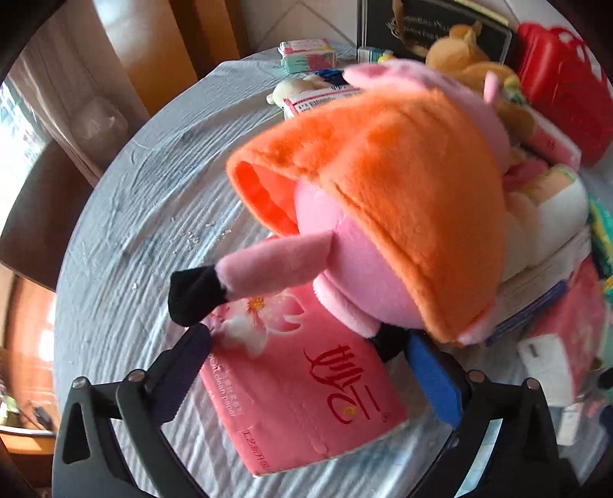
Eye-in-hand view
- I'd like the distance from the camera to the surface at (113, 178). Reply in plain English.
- Roughly 244 millimetres from the viewpoint.
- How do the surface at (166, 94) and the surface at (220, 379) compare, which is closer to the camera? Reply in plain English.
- It's the surface at (220, 379).
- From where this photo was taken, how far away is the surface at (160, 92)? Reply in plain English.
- Maybe 479 millimetres.
